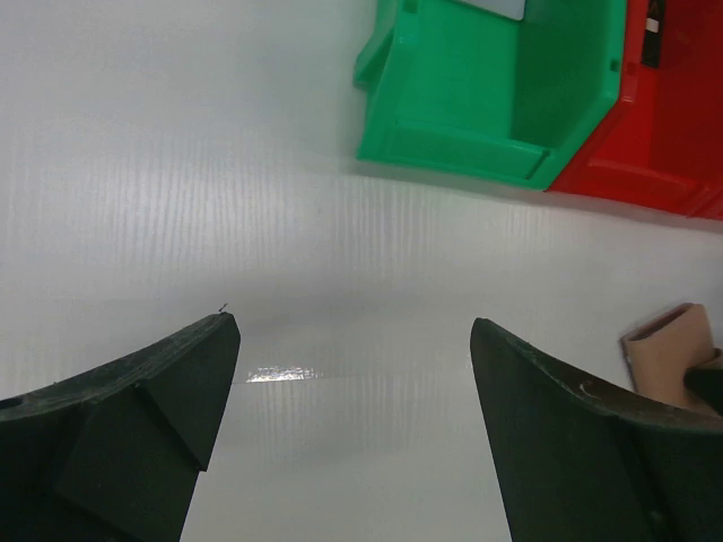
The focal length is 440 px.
Question: Could you estimate how far the green bin seen at (476, 113) is from the camera? Use a full sentence.
Answer: From where the picture was taken, the green bin seen at (476, 113) is about 28.1 centimeters away.

Question: Please determine how far apart the spot at pixel (426, 391) and the green bin seen at (476, 113) are. Use a full sentence.
Answer: The distance separating the spot at pixel (426, 391) and the green bin seen at (476, 113) is roughly 17.9 centimeters.

Question: is the spot at pixel (426, 391) closer than 69 centimeters to the camera
Answer: Yes.

Question: What distance is the spot at pixel (128, 487) from the camera at? Use a full sentence.
Answer: Measured from the camera, the spot at pixel (128, 487) is 8.4 centimeters away.

Question: Which is farther away in this picture, the spot at pixel (655, 410) or the spot at pixel (324, 246)? Use a full sentence.
Answer: Seen from the camera, of the spot at pixel (655, 410) and the spot at pixel (324, 246) the further one is the spot at pixel (324, 246).

Question: From the camera, how far is the spot at pixel (71, 525)? Use a full sentence.
Answer: In camera coordinates, the spot at pixel (71, 525) has a depth of 7.2 centimeters.

Question: Tell me which of the spot at pixel (52, 422) and the spot at pixel (453, 153) is more distant from the lens. Use a full sentence.
Answer: Of the pair the spot at pixel (52, 422) and the spot at pixel (453, 153), the one farther out is the spot at pixel (453, 153).

